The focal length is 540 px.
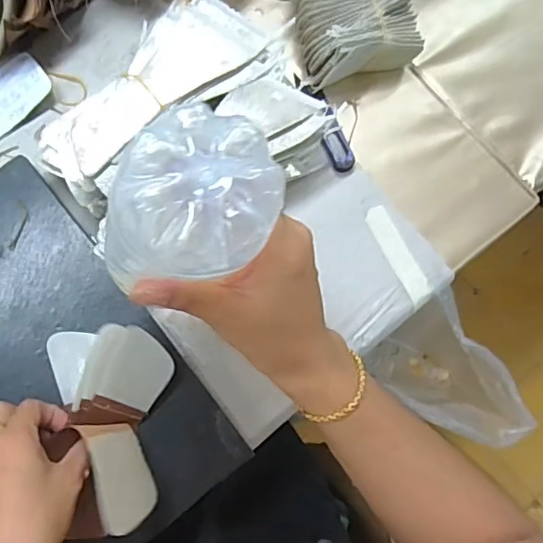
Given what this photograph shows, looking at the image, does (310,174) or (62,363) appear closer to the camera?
(62,363)

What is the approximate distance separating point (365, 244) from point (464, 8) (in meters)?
0.259

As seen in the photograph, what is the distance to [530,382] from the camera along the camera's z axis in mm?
1277

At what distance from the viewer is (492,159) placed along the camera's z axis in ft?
1.691

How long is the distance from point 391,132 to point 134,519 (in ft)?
1.246

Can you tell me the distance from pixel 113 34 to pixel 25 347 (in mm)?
287

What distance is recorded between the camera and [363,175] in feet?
1.609

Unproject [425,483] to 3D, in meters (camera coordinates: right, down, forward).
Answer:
(0.087, 0.125, 0.332)

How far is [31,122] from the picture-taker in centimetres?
44.8

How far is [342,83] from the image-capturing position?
0.517m

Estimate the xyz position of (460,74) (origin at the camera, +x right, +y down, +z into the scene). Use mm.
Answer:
(166, -179, 540)

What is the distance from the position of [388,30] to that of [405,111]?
0.232 feet

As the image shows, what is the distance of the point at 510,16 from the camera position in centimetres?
55.9

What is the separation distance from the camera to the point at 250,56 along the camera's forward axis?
1.398ft

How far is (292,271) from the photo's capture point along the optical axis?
0.272 metres

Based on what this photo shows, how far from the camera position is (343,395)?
315 mm

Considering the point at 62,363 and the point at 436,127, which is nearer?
the point at 62,363

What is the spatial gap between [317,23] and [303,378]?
0.315 m

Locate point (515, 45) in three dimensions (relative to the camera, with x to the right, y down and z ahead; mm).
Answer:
(216, -206, 552)

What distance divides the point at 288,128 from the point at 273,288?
0.596 ft
